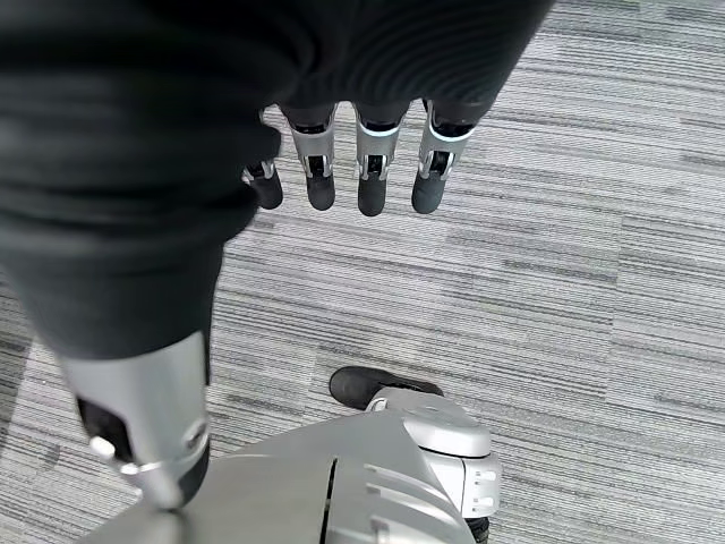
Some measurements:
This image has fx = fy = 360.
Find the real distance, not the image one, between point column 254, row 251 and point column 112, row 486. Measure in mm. Approx. 465 millimeters.
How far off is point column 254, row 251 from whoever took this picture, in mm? Approx. 632 millimeters.
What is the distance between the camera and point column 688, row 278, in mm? Approx. 540 millimeters.
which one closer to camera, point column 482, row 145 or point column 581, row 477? Point column 581, row 477.
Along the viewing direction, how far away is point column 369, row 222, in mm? Approx. 613 millimeters.
